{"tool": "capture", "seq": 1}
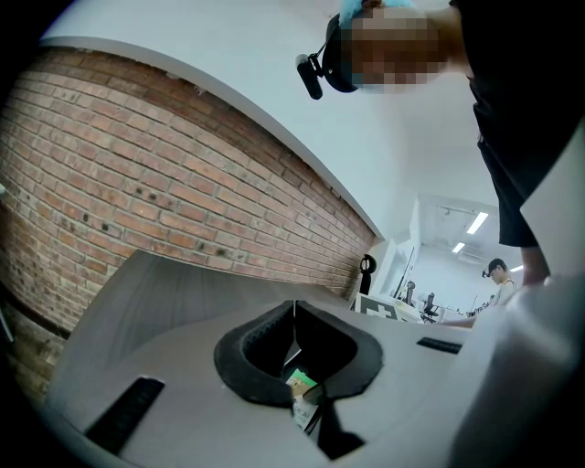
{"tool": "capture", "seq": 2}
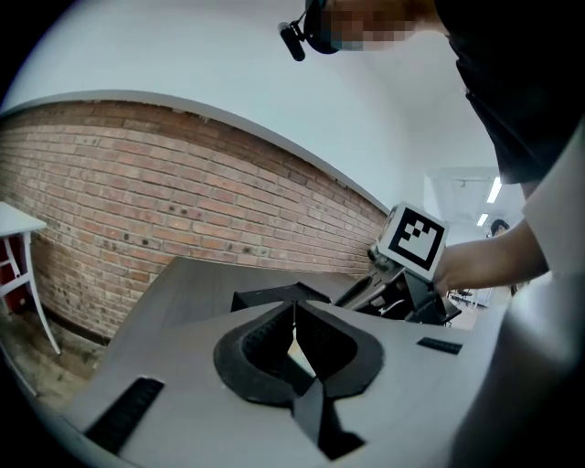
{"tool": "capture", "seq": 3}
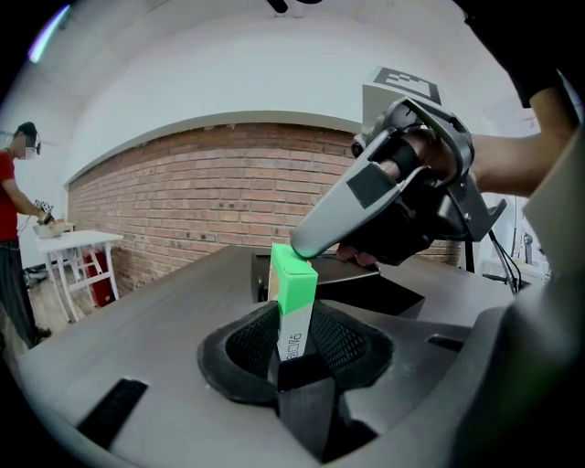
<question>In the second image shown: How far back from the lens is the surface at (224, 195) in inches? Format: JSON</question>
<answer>{"answer_in": 24.2}</answer>
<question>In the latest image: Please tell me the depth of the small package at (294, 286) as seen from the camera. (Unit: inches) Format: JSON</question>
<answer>{"answer_in": 2.7}</answer>
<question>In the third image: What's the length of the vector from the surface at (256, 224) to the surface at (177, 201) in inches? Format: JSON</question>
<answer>{"answer_in": 20.4}</answer>
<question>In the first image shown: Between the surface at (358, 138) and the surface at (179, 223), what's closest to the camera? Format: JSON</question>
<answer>{"answer": "surface at (179, 223)"}</answer>
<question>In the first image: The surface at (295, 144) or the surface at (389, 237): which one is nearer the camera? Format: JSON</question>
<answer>{"answer": "surface at (295, 144)"}</answer>
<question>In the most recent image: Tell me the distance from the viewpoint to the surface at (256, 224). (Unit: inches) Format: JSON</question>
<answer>{"answer_in": 27.7}</answer>
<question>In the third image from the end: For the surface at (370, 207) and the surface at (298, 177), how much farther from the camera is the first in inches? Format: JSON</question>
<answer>{"answer_in": 11.6}</answer>
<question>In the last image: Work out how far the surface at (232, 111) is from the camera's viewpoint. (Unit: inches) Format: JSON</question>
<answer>{"answer_in": 20.0}</answer>
